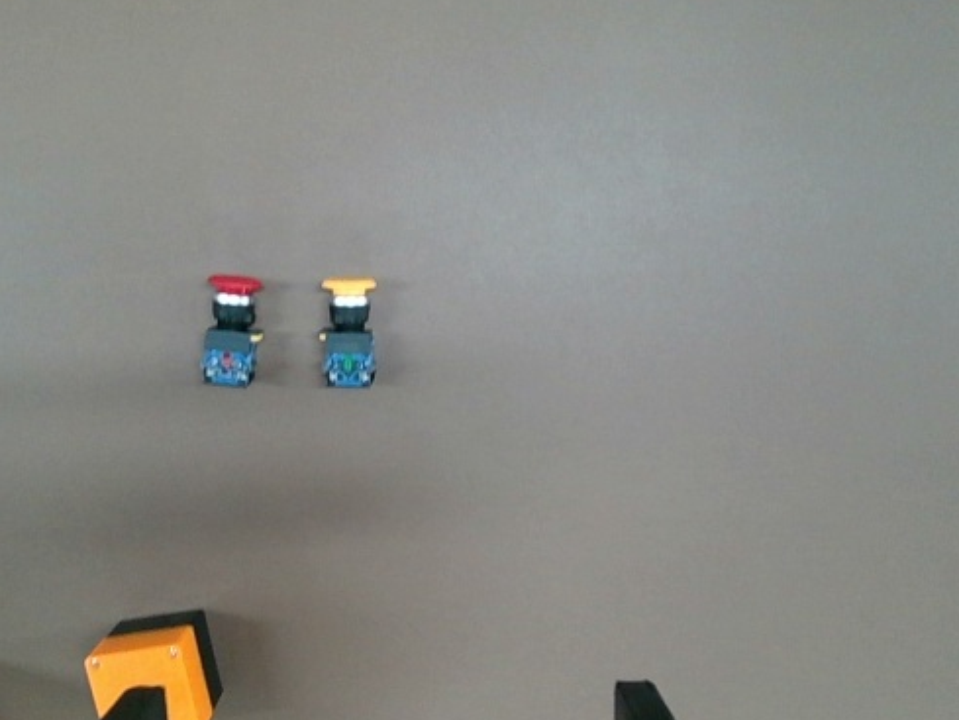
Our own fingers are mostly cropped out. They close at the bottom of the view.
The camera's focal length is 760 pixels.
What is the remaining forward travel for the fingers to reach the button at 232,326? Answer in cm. approx. 39.8cm
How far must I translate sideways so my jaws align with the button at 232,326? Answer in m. left by 0.137m
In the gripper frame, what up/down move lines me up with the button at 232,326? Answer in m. up by 0.083m
